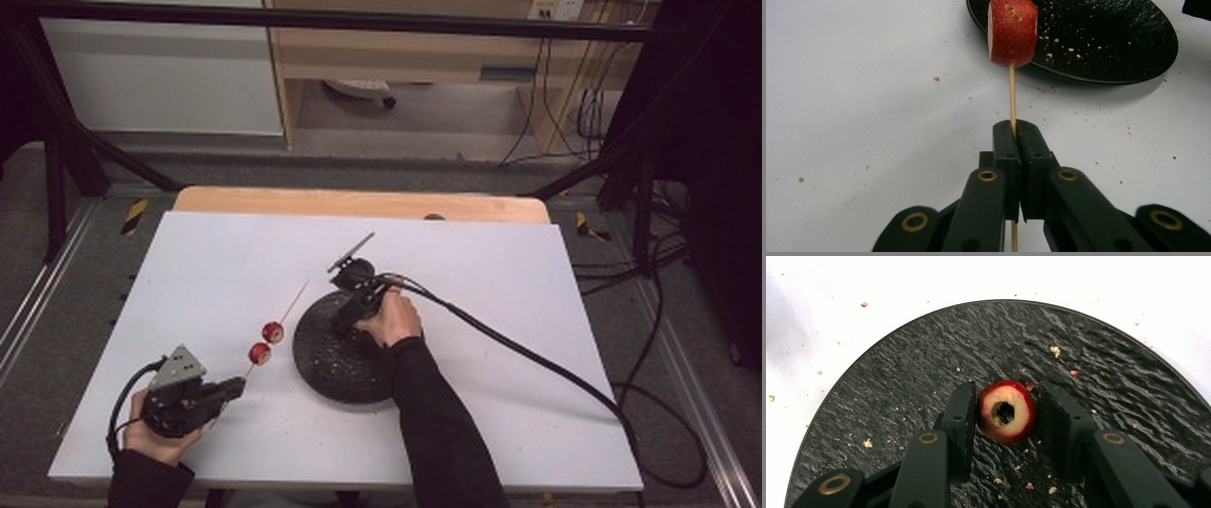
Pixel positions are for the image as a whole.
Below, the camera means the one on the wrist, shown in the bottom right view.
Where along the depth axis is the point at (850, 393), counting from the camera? Depth: 125 mm.
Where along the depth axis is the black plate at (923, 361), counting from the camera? Depth: 124 mm.
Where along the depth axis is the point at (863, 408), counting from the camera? Depth: 126 mm.
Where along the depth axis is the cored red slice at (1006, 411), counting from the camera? Depth: 88 mm.
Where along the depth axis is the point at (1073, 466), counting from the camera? Depth: 71 mm.
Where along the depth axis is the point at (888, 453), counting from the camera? Depth: 124 mm.
